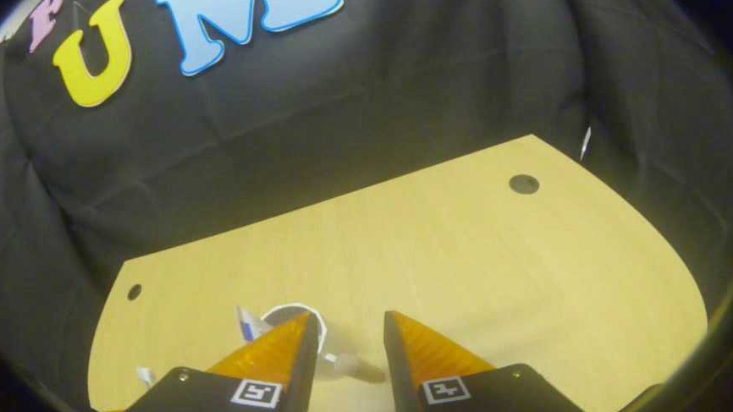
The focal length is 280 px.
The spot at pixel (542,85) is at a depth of four hundred forty-four millimetres.
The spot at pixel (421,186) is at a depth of four hundred fifty-seven millimetres.
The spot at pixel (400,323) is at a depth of one hundred twenty-nine millimetres.
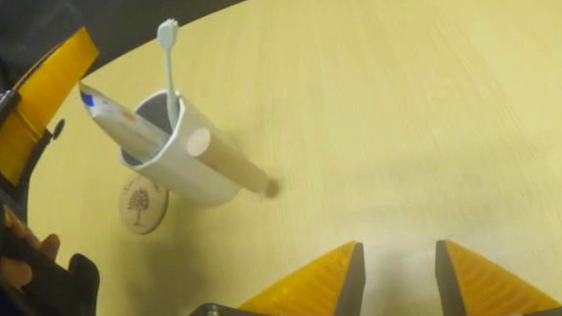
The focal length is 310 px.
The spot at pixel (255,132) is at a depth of three hundred seven millimetres.
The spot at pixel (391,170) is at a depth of two hundred thirty-two millimetres.
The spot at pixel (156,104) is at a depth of two hundred fifty-two millimetres.
